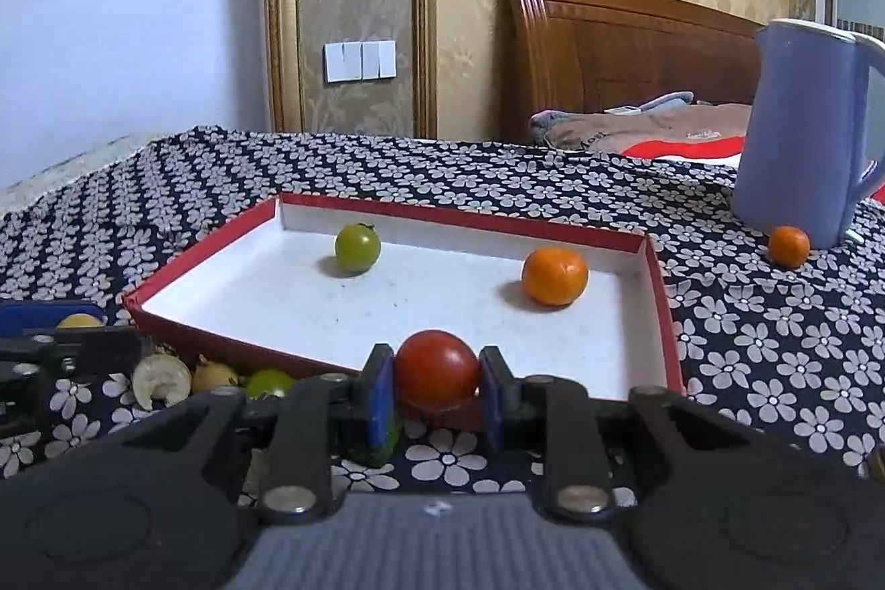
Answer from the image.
Looking at the picture, what's the actual width of the green tomato at pixel (355, 244)? Give it in inches. -> 1.3 inches
Give me the depth of the blue jug. Give it in inches. -> 16.1 inches
What is the true 3D distance from the smaller orange at pixel (786, 247) to the blue jug at pixel (802, 165)? Give it in inches. -> 4.2 inches
